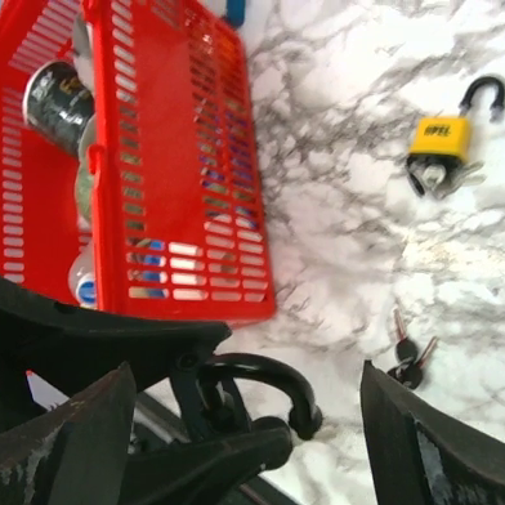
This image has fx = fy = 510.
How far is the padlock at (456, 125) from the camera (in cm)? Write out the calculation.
Physical span ≈ 11.2 cm
Edge pixels: (415, 191), (487, 77)
Span in the image = √((487 - 415)² + (191 - 77)²) = 135 px
Distance from the camera = focal length · physical span / span in the image = 510 · 11.2 / 135 = 42.3 cm
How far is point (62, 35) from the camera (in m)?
0.645
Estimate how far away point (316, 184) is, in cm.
56.5
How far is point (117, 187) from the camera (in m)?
0.429
